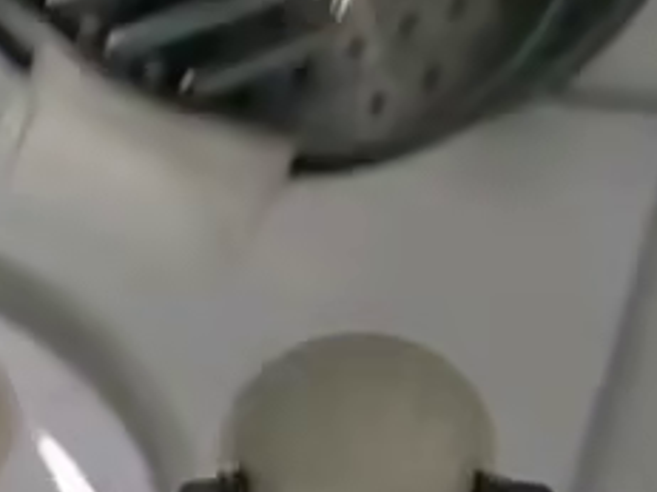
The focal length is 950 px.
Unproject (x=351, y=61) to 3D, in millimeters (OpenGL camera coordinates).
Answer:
(8, 70, -361)

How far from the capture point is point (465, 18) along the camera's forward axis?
37.3 cm

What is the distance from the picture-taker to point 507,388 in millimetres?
540

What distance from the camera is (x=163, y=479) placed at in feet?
1.571

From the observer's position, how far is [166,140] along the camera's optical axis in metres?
0.295

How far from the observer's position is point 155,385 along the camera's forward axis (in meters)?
0.481

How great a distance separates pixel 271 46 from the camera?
354 mm

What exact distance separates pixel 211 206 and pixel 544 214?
0.988ft

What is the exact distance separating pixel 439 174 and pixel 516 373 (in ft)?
0.402

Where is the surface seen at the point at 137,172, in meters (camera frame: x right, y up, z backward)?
(-0.059, 0.023, -0.295)

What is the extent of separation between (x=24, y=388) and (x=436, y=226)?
9.34 inches

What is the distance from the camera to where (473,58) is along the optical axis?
1.205ft

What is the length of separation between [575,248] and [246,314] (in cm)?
20.2

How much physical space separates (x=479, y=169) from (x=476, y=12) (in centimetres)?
17.9

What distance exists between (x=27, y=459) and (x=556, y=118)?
0.350 m

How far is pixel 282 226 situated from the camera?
50.7cm

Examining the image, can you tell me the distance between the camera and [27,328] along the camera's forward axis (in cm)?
46.4

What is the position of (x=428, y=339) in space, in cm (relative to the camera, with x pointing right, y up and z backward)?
(5.5, -5.3, -52.7)

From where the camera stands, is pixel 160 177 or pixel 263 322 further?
pixel 263 322
